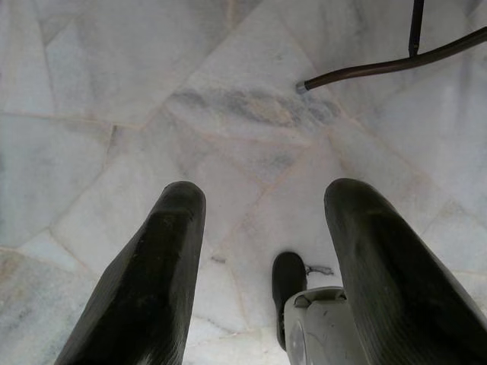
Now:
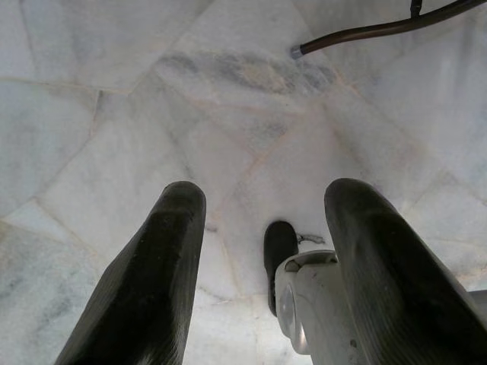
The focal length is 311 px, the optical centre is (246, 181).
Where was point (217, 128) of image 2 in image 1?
[225, 160]
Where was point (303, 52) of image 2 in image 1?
[307, 88]
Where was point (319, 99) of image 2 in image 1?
[324, 132]
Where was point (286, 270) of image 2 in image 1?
[295, 305]
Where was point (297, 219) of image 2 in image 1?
[305, 250]
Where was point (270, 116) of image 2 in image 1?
[277, 149]
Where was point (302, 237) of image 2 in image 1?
[310, 268]
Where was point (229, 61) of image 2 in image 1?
[237, 97]
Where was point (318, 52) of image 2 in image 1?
[322, 87]
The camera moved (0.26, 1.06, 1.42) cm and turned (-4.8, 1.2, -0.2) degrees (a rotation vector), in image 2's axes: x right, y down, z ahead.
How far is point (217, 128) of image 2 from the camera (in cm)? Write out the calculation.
Same point in image 1: (225, 160)
Lens distortion: small
Without the rotation = (225, 160) rotated by (4.8, -1.2, 0.2) degrees = (218, 133)
Shift in y = 133 - 128 = 5 px, too small to triangulate
Depth by eye: about 66.6 cm
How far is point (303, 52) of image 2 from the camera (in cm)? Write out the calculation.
Same point in image 1: (307, 88)
Lens distortion: small
Without the rotation = (307, 88) rotated by (4.8, -1.2, 0.2) degrees = (302, 59)
Shift in y = 59 - 52 = 7 px, too small to triangulate
Depth by eye: about 64.5 cm
